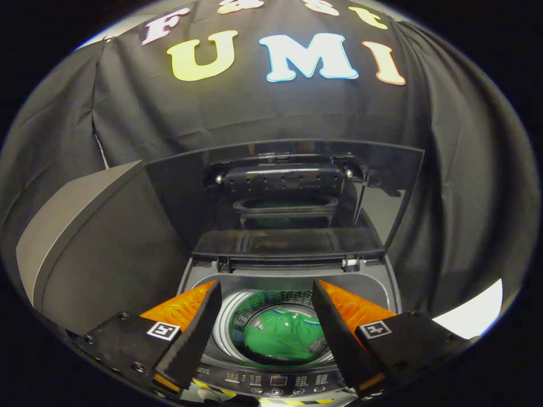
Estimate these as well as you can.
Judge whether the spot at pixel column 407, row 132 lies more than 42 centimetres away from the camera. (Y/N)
Y.
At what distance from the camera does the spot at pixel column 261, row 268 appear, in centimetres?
30.0 centimetres.
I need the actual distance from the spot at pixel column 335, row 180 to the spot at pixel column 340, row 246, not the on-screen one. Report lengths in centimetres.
13.8 centimetres.
